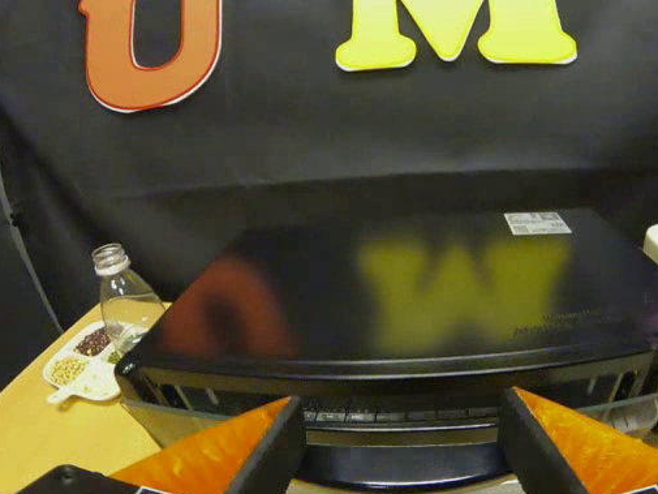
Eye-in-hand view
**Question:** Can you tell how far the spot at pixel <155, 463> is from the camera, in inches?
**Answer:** About 3.8 in.

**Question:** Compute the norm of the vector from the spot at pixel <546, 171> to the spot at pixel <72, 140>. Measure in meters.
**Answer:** They're about 0.760 m apart.

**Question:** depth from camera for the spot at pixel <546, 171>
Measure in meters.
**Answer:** Maybe 0.503 m.

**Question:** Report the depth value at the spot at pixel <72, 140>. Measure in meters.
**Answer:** The depth is 0.599 m.

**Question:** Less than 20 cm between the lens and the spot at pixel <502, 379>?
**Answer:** Yes

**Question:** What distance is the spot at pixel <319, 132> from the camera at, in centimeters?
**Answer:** 55.4 cm or so.

